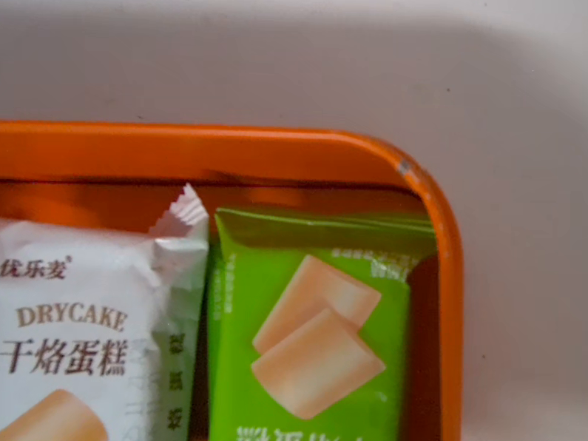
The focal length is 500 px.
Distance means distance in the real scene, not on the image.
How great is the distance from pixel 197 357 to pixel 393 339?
4.6cm

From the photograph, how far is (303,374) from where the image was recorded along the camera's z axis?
9.7 centimetres

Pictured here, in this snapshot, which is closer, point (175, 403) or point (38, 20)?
point (175, 403)

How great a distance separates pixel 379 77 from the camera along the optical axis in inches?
5.70

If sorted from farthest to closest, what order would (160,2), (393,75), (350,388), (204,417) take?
1. (160,2)
2. (393,75)
3. (204,417)
4. (350,388)

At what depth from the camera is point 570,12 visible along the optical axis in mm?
129

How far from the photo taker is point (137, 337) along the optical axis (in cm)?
10.9

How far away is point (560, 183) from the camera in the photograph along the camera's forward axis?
0.406 feet

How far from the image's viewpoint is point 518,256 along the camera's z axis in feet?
0.411

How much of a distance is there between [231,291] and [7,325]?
0.046m

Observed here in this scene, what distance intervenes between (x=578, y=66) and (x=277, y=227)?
92 millimetres

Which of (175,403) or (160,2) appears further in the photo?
(160,2)

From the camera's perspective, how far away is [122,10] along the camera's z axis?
0.173 m

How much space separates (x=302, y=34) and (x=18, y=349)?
10.0 centimetres

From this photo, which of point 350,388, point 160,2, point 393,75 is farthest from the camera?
point 160,2

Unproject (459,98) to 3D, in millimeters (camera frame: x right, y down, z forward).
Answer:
(46, -32, 136)

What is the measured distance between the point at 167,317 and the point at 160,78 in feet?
0.263

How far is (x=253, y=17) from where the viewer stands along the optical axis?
6.28 inches

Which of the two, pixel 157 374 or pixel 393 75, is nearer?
pixel 157 374

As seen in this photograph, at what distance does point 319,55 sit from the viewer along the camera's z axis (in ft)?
0.496

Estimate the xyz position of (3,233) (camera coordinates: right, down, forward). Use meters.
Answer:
(-0.057, 0.004, 0.125)

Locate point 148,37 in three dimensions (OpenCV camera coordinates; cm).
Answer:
(-3.8, -4.8, 16.9)
